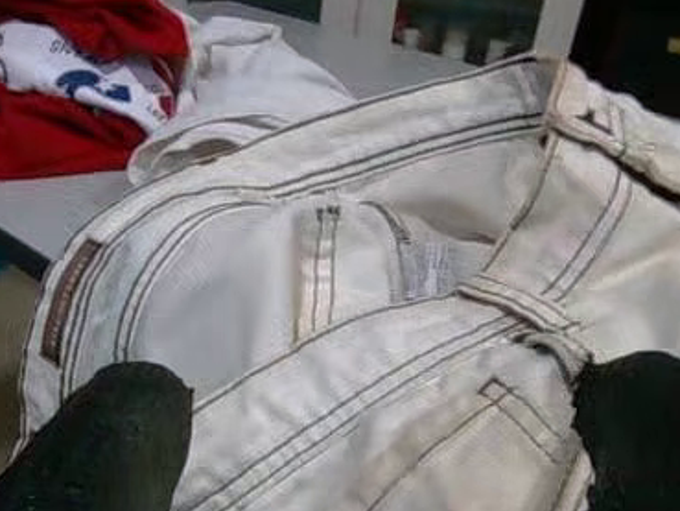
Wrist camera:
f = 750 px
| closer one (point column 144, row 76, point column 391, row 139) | Point column 391, row 139 |
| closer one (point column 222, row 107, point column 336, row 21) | Point column 222, row 107 |
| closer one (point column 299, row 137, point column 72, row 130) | Point column 299, row 137 |
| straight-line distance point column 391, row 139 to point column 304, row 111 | 2.3 inches |
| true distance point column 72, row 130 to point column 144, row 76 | 2.3 inches |
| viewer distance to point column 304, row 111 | 16.8 inches |
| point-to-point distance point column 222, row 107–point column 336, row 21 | 40.7 inches |
